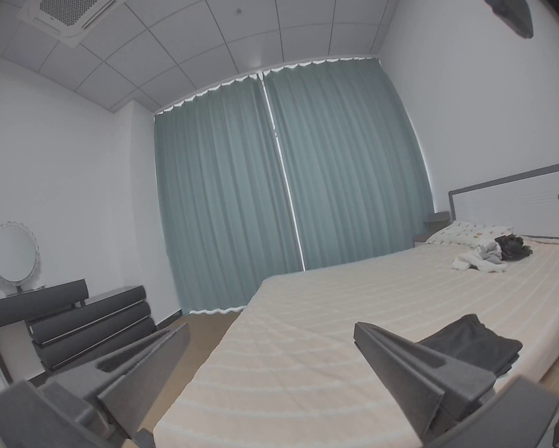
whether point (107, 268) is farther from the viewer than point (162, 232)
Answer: No
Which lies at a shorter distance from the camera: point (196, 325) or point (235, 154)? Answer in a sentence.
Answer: Measured from the camera, the closer of point (196, 325) and point (235, 154) is point (196, 325).
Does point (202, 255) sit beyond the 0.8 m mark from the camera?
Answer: Yes
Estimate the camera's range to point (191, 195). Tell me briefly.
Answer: Judging by eye, point (191, 195) is 2.02 m from the camera.
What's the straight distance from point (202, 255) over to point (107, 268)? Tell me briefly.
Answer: The straight-line distance between point (202, 255) and point (107, 268) is 1.15 m.
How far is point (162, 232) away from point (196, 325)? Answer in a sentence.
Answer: The vector from point (162, 232) to point (196, 325) has a length of 1.22 m.
